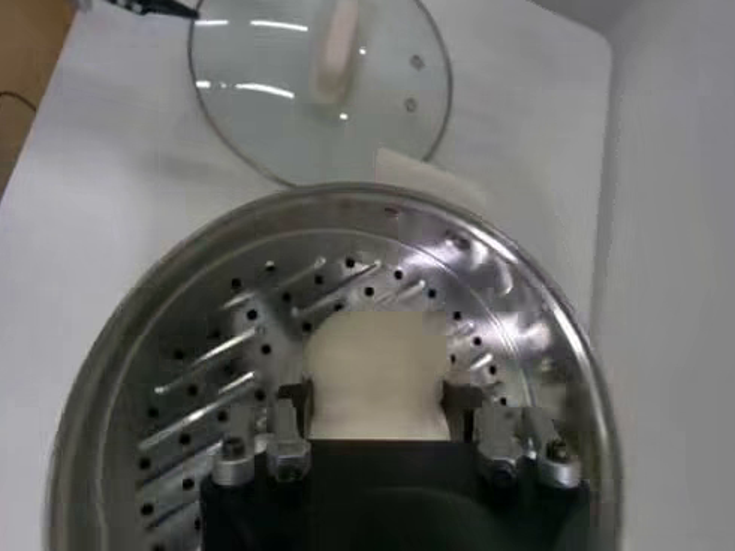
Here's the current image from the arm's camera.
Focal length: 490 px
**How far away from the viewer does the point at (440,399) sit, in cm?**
It's 22.8 cm away.

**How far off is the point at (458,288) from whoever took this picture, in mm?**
I'd estimate 339 mm.

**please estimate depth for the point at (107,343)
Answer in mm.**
Roughly 216 mm.

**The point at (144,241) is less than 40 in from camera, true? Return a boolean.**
True

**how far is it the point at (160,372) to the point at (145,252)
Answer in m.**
My estimate is 0.186 m.

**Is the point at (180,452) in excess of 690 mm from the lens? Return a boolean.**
False

